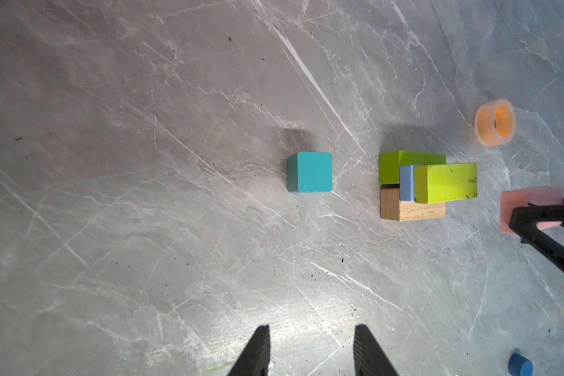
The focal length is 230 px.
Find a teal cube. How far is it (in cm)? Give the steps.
Location: (309, 171)
Endpoints: (309, 152), (309, 192)
Span in the image = 192 − 152 = 40 px
True span ≈ 3.0 cm
Depth = focal length × true span / span in the image = 230 × 3.0 / 40 = 17.2 cm
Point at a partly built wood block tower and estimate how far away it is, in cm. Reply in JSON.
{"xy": [413, 185], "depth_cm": 20.4}
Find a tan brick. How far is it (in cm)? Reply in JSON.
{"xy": [412, 210], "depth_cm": 22.4}
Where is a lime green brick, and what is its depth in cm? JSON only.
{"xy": [393, 165], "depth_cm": 22.4}
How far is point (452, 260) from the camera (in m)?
0.289
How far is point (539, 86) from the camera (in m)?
0.344
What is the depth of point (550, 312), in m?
0.374
